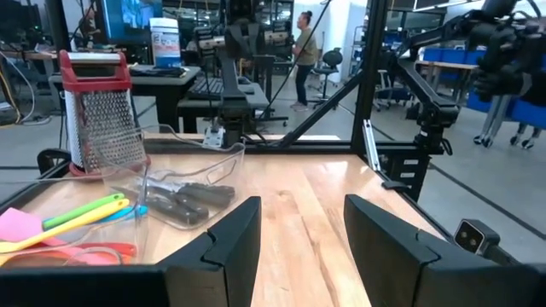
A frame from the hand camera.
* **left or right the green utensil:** left
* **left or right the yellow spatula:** left
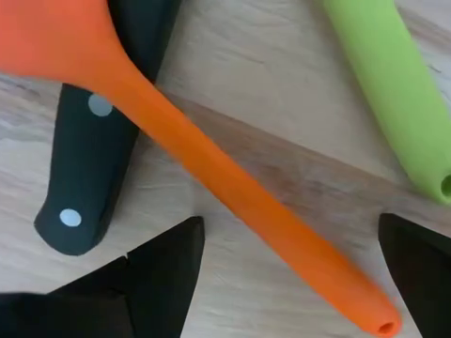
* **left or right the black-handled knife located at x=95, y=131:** left
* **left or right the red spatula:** left
